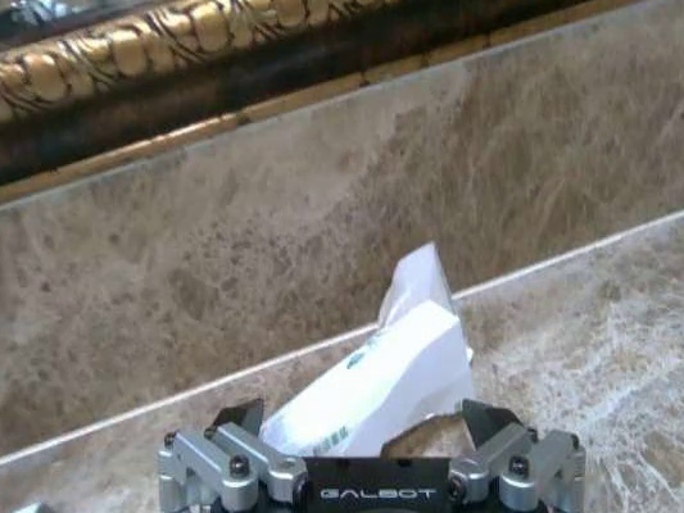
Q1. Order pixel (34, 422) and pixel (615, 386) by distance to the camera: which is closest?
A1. pixel (615, 386)

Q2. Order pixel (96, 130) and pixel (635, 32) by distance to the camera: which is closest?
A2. pixel (96, 130)

